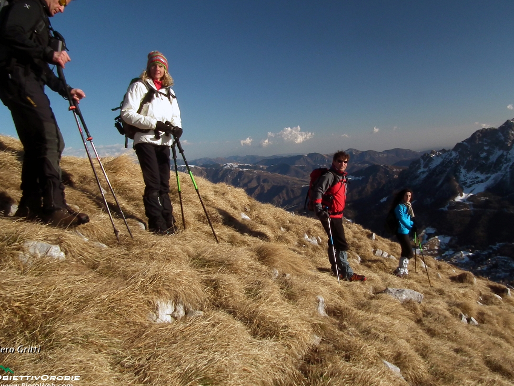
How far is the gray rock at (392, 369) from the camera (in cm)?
419.5
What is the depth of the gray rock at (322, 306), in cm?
530.9
